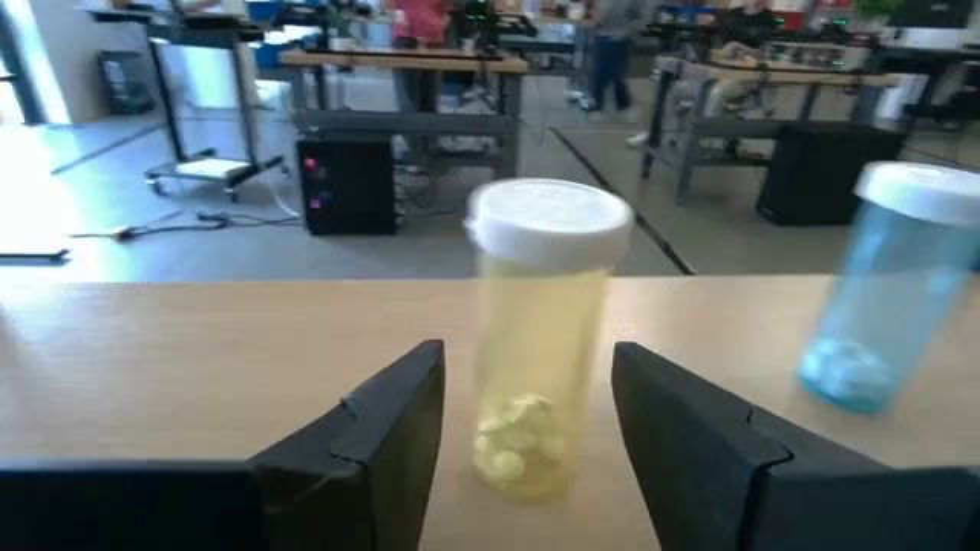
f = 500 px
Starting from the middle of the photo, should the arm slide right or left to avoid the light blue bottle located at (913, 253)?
Left
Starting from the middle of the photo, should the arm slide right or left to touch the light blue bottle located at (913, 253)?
Right
